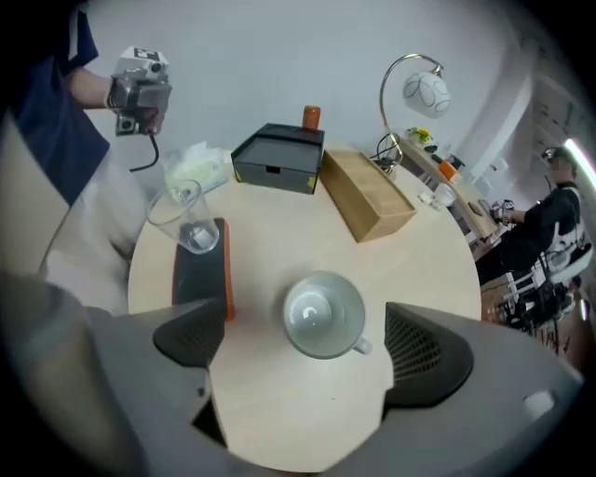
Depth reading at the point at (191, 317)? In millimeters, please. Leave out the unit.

49

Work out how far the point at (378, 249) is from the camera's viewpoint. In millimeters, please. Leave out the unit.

285

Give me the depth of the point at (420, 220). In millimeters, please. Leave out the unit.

360

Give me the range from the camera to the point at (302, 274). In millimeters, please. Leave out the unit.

244

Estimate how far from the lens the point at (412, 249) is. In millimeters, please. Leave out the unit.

286

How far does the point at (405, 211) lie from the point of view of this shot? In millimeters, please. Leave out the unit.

247

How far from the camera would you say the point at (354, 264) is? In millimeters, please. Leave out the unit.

262

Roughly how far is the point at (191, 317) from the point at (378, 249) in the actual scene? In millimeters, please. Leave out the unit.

325

